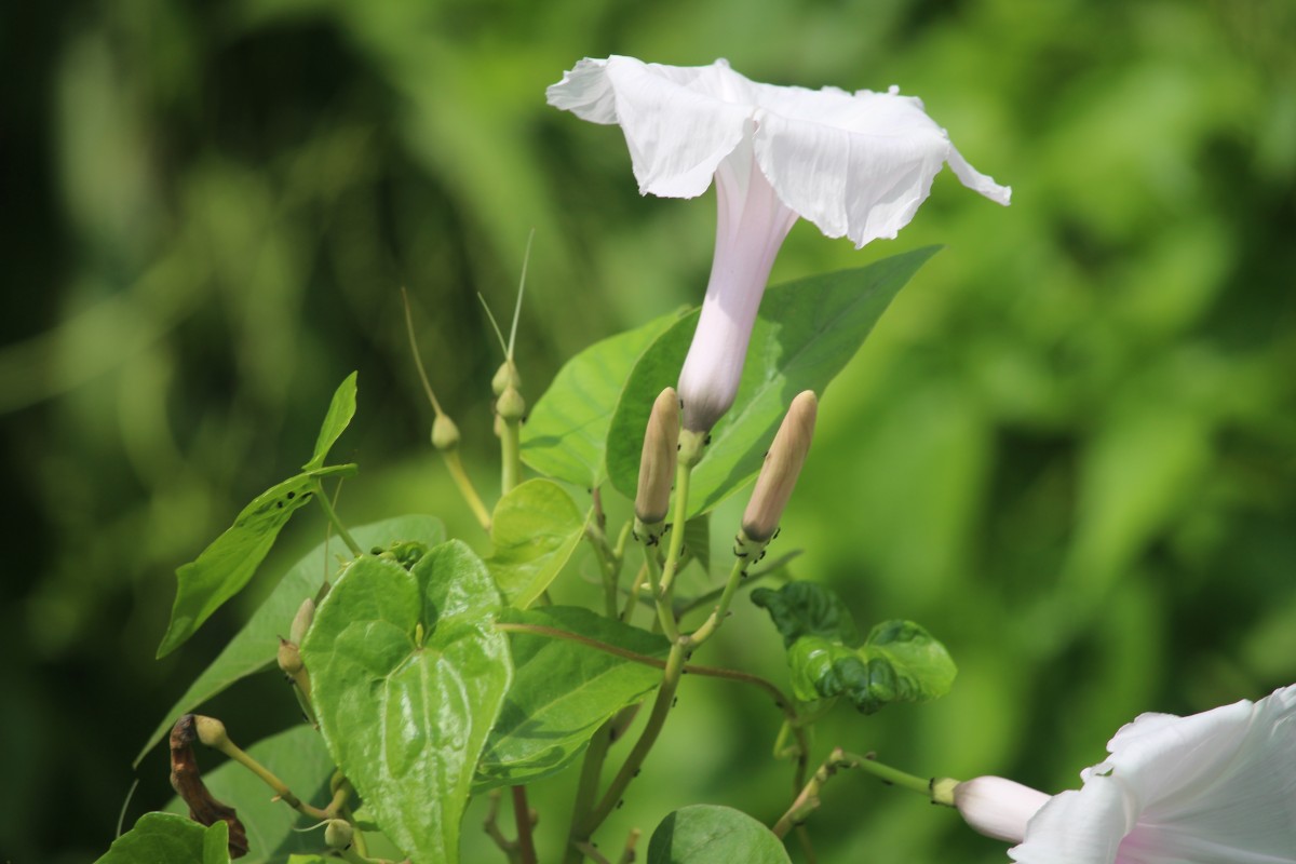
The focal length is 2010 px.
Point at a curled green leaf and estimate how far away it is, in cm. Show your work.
Position in the image: (873, 667)
Opposite edges: (792, 670), (953, 664)
Apparent span = √((953 − 792)² + (670 − 664)²) = 161 px
Real span ≈ 2.4 cm
Distance from the camera = focal length × real span / apparent span = 2010 × 2.4 / 161 = 30.0 cm
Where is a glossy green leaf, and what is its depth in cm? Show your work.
Position in the image: (769, 370)
Opposite edges: (613, 482), (934, 246)
Apparent span = √((934 − 613)² + (482 − 246)²) = 398 px
Real span ≈ 6.5 cm
Distance from the camera = focal length × real span / apparent span = 2010 × 6.5 / 398 = 32.8 cm
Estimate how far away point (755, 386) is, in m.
0.331
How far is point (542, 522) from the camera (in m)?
0.303
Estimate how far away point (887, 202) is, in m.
0.299
